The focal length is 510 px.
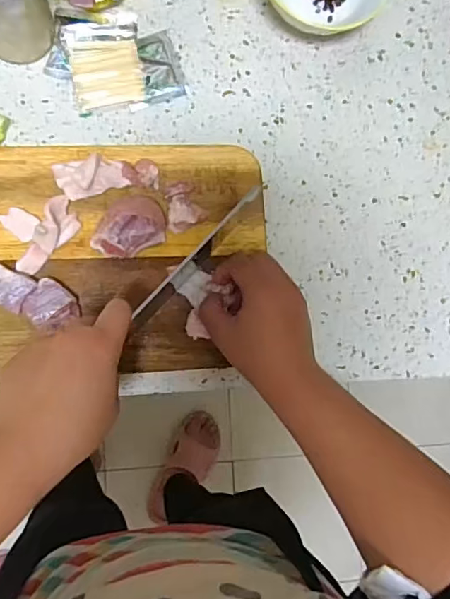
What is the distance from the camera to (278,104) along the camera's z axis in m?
0.501

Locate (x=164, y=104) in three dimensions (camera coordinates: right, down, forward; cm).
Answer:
(-5.8, -18.5, 48.2)

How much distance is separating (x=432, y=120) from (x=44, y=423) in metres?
0.468

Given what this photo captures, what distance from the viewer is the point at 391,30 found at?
0.527 metres

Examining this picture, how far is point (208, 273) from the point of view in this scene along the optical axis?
454 millimetres

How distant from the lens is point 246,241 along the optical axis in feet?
1.530

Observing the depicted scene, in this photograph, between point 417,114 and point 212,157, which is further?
point 417,114

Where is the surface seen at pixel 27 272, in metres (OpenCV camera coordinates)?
(-0.167, -0.023, 0.428)

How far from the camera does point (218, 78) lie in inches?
19.43

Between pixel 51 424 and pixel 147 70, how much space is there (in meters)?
0.345

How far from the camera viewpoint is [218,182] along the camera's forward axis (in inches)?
18.31

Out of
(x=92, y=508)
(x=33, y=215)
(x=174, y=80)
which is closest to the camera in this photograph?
(x=33, y=215)

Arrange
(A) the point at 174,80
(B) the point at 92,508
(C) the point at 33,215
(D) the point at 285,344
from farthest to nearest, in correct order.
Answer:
(B) the point at 92,508
(A) the point at 174,80
(C) the point at 33,215
(D) the point at 285,344

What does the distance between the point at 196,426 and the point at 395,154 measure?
0.857m

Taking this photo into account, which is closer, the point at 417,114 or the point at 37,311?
the point at 37,311

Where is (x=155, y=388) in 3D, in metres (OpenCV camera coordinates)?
(-0.063, 0.080, 0.462)

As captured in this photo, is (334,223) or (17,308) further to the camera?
(334,223)

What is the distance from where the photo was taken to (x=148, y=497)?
1180 mm

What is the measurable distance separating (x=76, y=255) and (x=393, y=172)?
0.320m

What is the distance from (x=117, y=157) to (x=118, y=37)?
124mm

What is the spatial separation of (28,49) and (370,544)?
1.526 feet

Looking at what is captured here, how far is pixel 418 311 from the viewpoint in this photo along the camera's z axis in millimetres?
508

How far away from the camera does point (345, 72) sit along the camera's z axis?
20.26 inches
